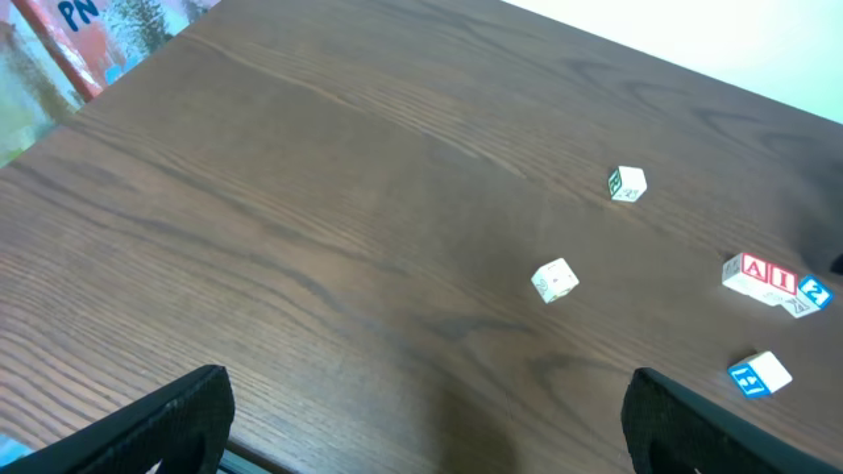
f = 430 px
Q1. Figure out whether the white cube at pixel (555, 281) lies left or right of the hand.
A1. Right

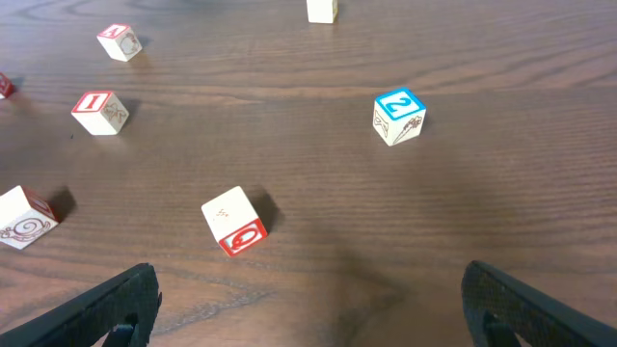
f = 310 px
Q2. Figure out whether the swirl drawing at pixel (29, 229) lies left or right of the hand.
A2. Left

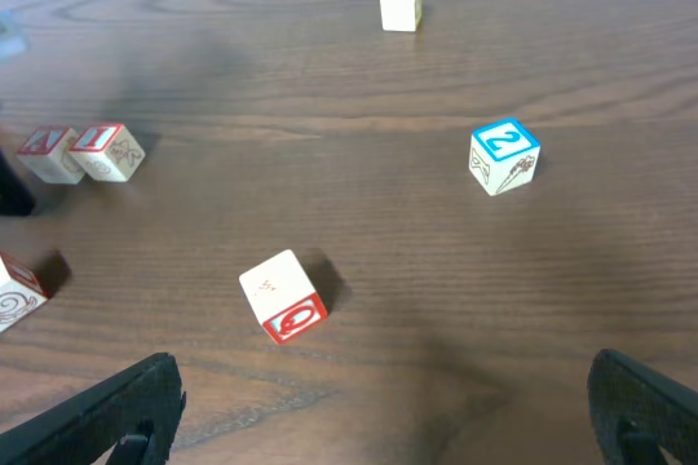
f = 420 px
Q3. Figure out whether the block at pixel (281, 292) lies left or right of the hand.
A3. Left

